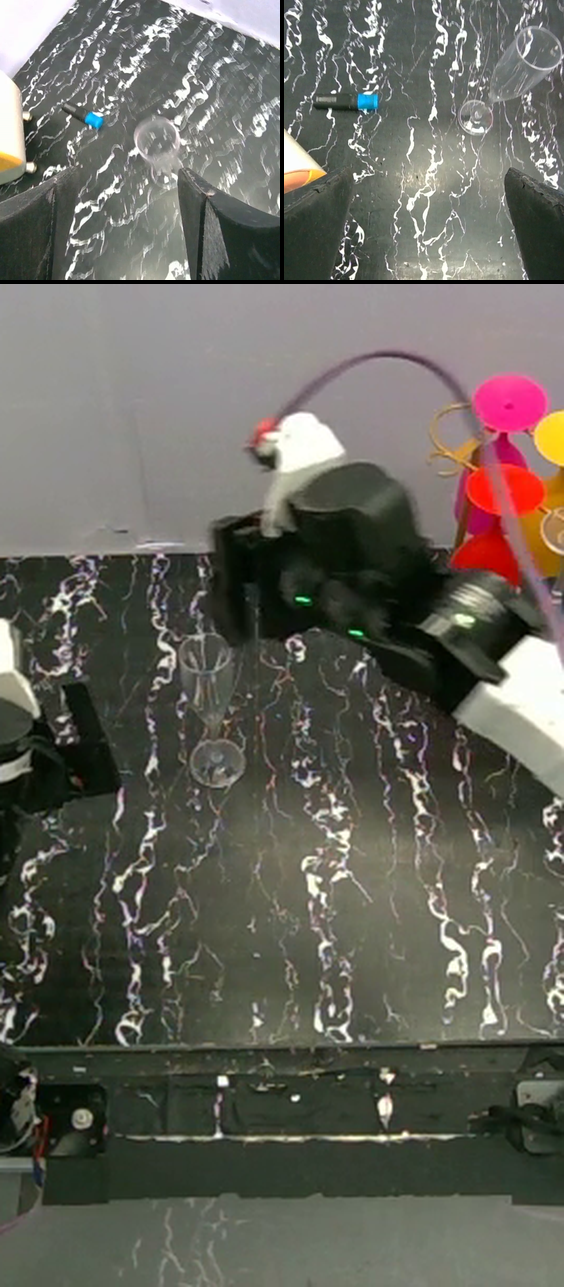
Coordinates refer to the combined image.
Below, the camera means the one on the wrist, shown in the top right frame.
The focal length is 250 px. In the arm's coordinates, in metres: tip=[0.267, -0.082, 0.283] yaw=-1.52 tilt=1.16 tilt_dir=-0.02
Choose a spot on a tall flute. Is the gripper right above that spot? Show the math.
Tall flute: pixel (519, 67)
Spot straight below the gripper: (403, 199)
Gap right in the image ~ 0.108 m
Gap up in the image ~ 0.127 m
Image right, in the arm's axes = (cos(yaw), sin(yaw)) = (cos(-1.52), sin(-1.52)) = (0.051, -0.999)
Image up, in the arm's axes = (-sin(yaw), cos(yaw)) = (0.999, 0.051)
Move = gap right * image right + gap up * image up = 0.108 * (0.051, -0.999) + 0.127 * (0.999, 0.051) = (0.132, -0.101) m
Goal = tip + move = (0.267, -0.082) + (0.132, -0.101) = (0.399, -0.183) m
Distance to move = sqrt(0.132**2 + (-0.101)**2) = 0.166 m
Lined up (within 0.02 m)? 0.166 >= 0.02, so no
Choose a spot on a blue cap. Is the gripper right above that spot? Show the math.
Blue cap: pixel (368, 102)
Spot straight below the gripper: (403, 199)
Gap right in the image ~ -0.065 m
Gap up in the image ~ 0.159 m
Image right, in the arm's axes = (cos(yaw), sin(yaw)) = (cos(-1.52), sin(-1.52)) = (0.051, -0.999)
Image up, in the arm's axes = (-sin(yaw), cos(yaw)) = (0.999, 0.051)
Move = gap right * image right + gap up * image up = -0.065 * (0.051, -0.999) + 0.159 * (0.999, 0.051) = (0.156, 0.073) m
Goal = tip + move = (0.267, -0.082) + (0.156, 0.073) = (0.423, -0.009) m
Distance to move = sqrt(0.156**2 + 0.073**2) = 0.172 m
Lined up (within 0.02 m)? 0.172 >= 0.02, so no
